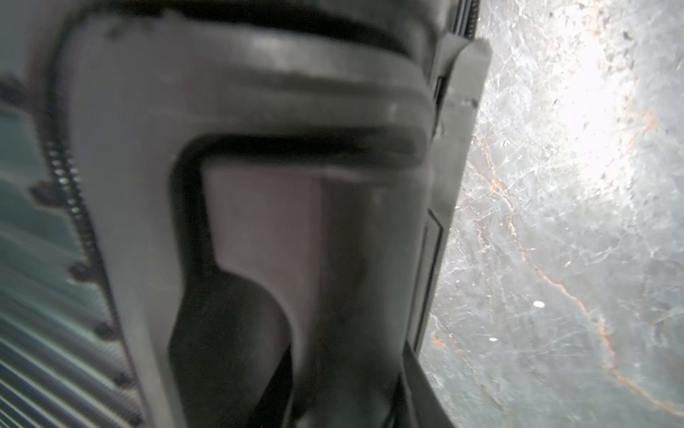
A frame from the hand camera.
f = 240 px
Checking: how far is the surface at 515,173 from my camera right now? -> 20.7 cm
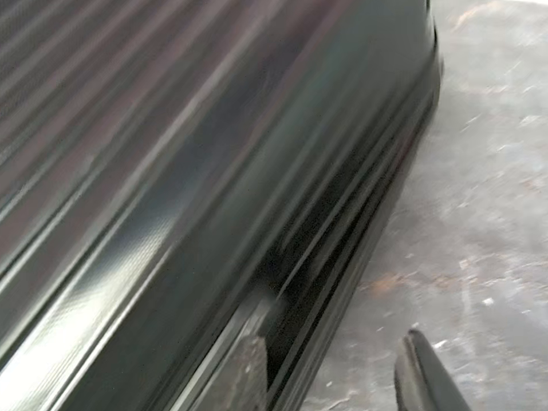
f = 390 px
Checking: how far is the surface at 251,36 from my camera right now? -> 13.4 cm
